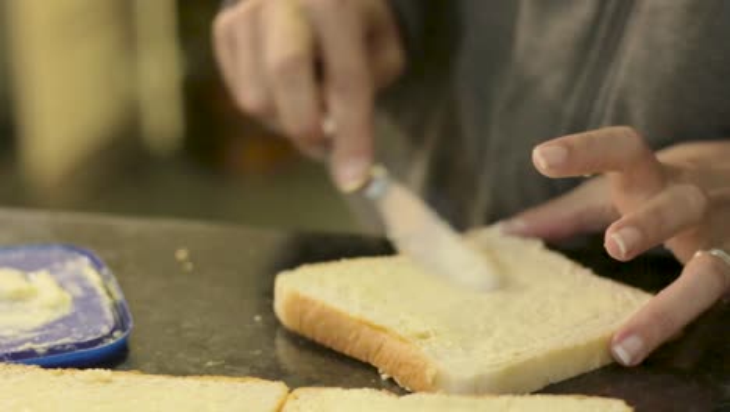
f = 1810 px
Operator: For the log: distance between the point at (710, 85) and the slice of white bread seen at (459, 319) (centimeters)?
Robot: ~18 centimetres
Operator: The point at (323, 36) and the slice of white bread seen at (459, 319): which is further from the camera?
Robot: the point at (323, 36)
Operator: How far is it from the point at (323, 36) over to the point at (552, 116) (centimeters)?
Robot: ~12 centimetres
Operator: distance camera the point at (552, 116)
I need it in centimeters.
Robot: ~86 centimetres
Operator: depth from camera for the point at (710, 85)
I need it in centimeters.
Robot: ~80 centimetres
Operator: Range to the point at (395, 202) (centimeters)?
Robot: ~83 centimetres
